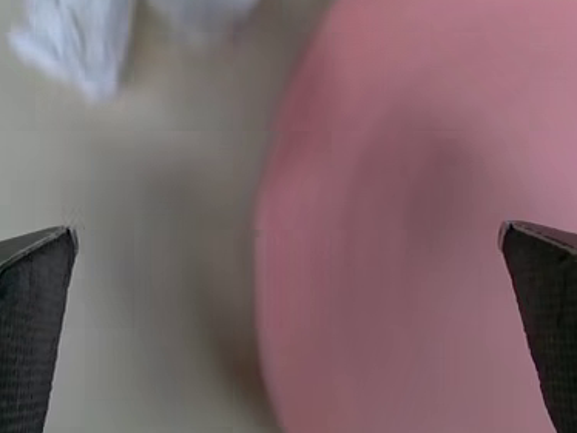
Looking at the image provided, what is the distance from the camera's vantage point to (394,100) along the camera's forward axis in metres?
0.146

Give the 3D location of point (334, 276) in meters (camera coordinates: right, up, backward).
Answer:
(0.010, -0.013, -0.132)

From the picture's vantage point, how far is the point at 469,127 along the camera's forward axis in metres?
0.154

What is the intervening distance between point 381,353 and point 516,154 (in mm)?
63

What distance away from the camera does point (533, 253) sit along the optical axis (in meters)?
0.097

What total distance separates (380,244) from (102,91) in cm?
7.1

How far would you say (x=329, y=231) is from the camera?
134mm

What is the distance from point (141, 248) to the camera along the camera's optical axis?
0.132 m

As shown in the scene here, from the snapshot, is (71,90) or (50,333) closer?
(50,333)

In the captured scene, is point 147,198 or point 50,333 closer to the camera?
point 50,333

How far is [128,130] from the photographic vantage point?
137mm

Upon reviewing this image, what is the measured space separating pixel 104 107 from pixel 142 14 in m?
0.024

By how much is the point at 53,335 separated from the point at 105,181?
0.175 feet

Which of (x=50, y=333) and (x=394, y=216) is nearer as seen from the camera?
(x=50, y=333)

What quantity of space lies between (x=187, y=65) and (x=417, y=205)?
63mm

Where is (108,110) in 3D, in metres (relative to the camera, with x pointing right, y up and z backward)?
(-0.041, 0.025, -0.137)

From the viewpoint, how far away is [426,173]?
14.7 cm

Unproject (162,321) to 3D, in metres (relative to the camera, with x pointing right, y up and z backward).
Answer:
(-0.026, -0.022, -0.127)

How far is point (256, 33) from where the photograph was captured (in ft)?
0.478

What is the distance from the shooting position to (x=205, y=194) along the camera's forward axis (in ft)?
0.450

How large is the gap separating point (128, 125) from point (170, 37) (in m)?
0.024
